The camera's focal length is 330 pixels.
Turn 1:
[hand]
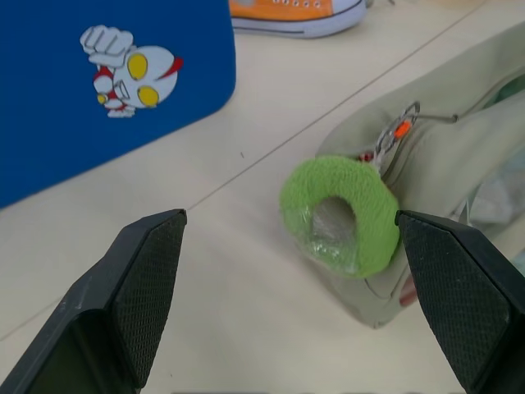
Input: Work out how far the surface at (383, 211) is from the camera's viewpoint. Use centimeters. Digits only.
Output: 15.8
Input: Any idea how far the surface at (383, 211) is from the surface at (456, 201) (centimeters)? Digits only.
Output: 3.1
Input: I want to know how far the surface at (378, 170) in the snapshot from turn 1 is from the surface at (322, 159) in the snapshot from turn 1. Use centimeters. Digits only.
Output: 2.9
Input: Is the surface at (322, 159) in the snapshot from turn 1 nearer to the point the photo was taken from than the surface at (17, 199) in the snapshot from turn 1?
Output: yes
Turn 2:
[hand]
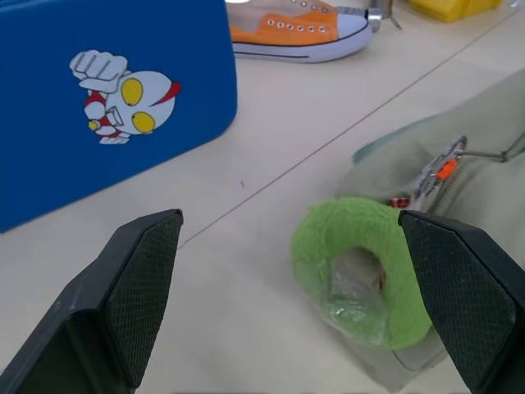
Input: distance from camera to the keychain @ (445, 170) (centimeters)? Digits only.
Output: 12.9
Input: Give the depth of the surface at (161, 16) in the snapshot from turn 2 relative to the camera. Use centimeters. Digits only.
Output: 27.4
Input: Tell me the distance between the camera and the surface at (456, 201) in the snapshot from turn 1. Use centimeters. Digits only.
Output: 14.3
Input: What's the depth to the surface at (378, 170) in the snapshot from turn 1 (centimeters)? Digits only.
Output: 16.3
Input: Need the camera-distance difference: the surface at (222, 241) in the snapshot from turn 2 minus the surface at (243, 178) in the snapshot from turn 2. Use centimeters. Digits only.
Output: -5.1
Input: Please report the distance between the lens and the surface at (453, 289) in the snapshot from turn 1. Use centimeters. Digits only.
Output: 7.4
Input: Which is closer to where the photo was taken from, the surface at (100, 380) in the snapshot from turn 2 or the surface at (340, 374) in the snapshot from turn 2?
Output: surface at (100, 380) in the snapshot from turn 2
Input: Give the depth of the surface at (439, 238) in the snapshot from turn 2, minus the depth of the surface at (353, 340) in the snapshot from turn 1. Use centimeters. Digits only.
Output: -16.0
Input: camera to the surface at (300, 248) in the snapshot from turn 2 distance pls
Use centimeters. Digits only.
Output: 14.6
